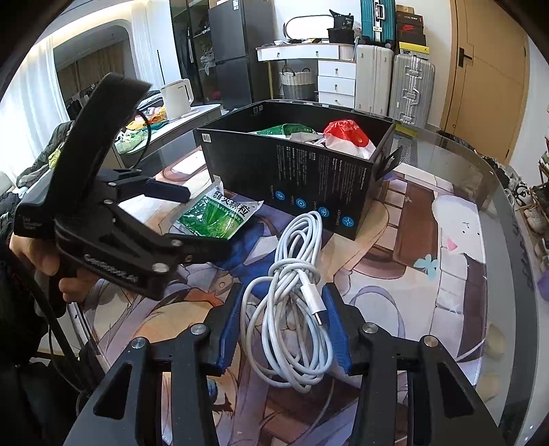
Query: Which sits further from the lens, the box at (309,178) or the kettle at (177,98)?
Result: the kettle
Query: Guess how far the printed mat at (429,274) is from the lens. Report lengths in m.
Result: about 0.14 meters
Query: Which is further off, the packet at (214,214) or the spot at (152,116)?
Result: the spot at (152,116)
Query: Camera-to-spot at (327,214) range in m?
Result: about 0.17 meters
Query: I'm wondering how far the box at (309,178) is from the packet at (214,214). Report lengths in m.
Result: about 0.09 meters
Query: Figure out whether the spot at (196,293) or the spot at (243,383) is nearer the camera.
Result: the spot at (243,383)
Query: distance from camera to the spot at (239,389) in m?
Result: about 0.10 meters
